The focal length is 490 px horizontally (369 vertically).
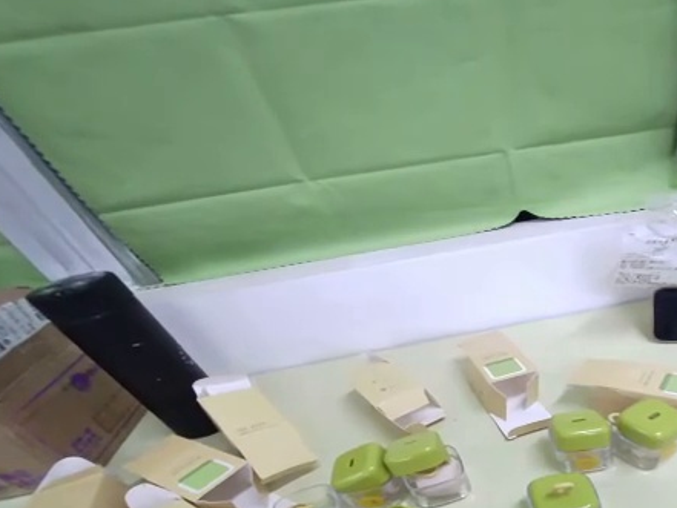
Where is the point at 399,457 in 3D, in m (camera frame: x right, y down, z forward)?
(0.038, 0.193, 0.332)

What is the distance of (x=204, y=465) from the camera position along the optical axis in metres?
0.413

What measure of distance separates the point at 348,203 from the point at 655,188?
40.3 centimetres

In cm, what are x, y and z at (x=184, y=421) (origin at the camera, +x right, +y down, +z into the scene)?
(-15.2, 22.3, 52.4)

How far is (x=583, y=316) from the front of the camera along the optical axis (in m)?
0.560

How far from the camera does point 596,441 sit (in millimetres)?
298

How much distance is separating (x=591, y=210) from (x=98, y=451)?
676 millimetres

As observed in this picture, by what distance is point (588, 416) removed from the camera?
31.4 cm

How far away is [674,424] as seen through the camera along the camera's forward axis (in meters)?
0.278

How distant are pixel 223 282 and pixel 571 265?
412 millimetres

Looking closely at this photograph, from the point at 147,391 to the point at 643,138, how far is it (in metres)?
0.673

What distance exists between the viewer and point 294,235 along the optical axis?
0.707 m

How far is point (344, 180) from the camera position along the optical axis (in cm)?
65.5

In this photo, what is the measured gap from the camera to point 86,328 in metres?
0.486

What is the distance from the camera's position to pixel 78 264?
2.209 ft

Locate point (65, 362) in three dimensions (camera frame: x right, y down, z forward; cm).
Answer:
(-25.8, 14.9, 57.2)
